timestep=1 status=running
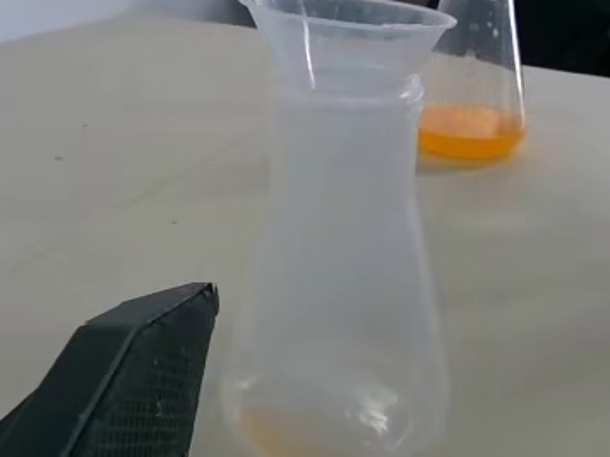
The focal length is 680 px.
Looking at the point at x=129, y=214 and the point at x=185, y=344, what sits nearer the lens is the point at x=185, y=344.
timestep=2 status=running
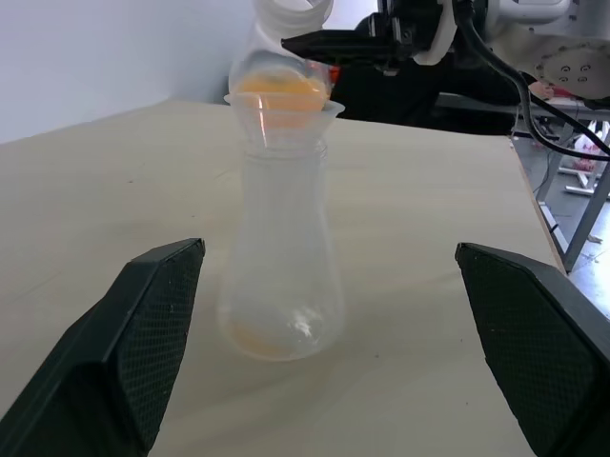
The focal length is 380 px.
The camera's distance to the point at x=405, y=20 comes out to 25 cm.
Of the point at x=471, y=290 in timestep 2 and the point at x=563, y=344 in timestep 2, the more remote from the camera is the point at x=471, y=290 in timestep 2.
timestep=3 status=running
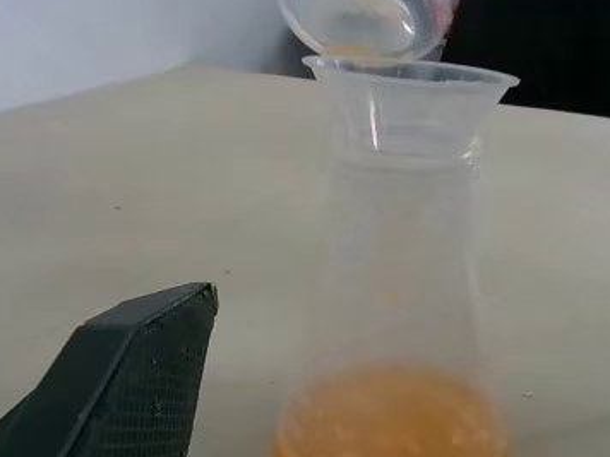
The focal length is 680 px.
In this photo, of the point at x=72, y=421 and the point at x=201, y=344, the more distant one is the point at x=201, y=344.
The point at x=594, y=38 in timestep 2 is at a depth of 25 cm.
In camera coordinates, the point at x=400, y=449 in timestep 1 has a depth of 24 cm.
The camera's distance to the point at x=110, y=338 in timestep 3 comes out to 8 cm.
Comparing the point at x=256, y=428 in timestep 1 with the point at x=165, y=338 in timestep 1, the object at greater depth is the point at x=256, y=428 in timestep 1.
